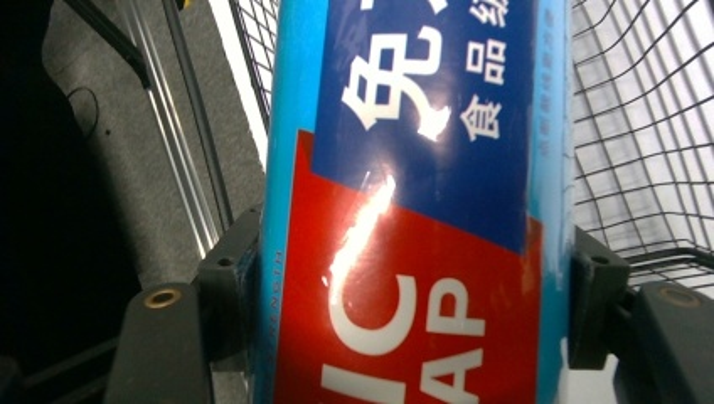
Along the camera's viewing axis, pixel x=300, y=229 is 62 millimetres out.
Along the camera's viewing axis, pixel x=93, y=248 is 1054 millimetres out.
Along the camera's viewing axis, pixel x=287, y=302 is 63 millimetres out.
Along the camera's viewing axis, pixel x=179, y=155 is 1082 millimetres out.
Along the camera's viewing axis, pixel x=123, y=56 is 1106 millimetres out.
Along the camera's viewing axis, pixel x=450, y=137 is 56 millimetres out.
